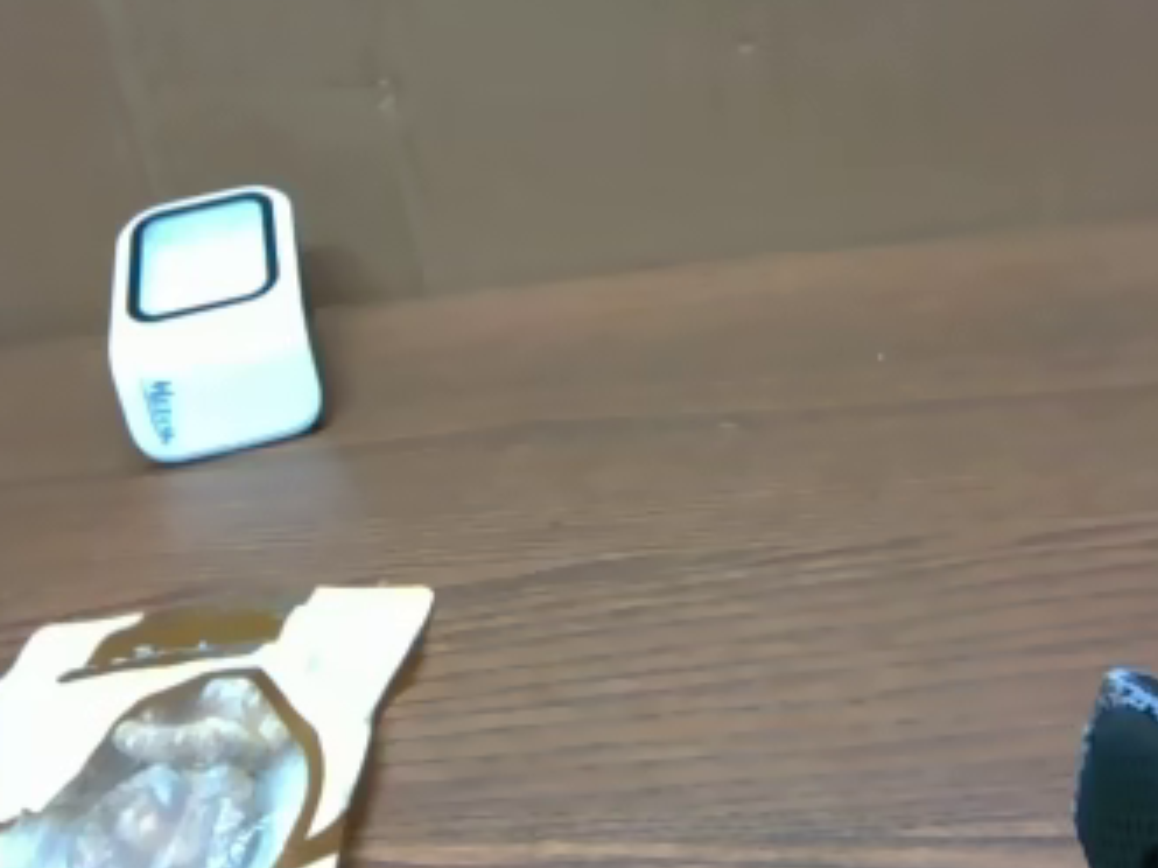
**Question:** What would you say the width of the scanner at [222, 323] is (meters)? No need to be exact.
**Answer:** about 0.09 meters

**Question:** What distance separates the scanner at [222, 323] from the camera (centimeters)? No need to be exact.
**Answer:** about 52 centimeters

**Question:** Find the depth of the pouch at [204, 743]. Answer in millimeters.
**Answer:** about 327 millimeters

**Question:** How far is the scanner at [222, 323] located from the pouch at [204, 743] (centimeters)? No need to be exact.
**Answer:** about 23 centimeters

